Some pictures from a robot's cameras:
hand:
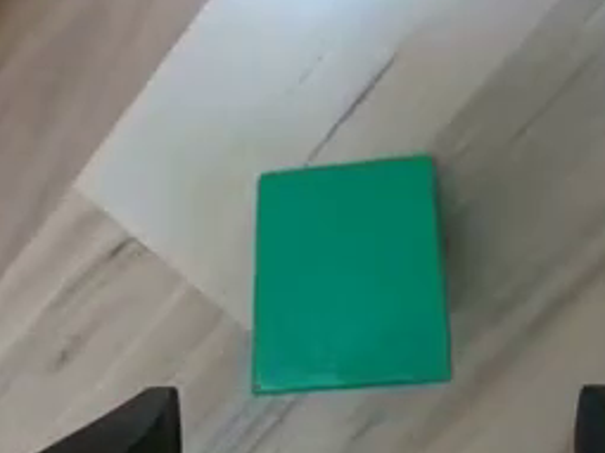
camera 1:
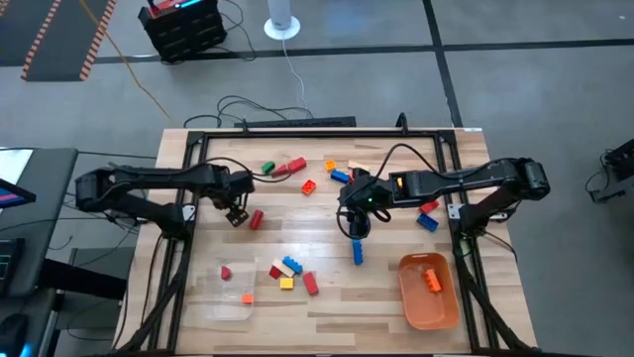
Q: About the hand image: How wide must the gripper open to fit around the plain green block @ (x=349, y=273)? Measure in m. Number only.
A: 0.030
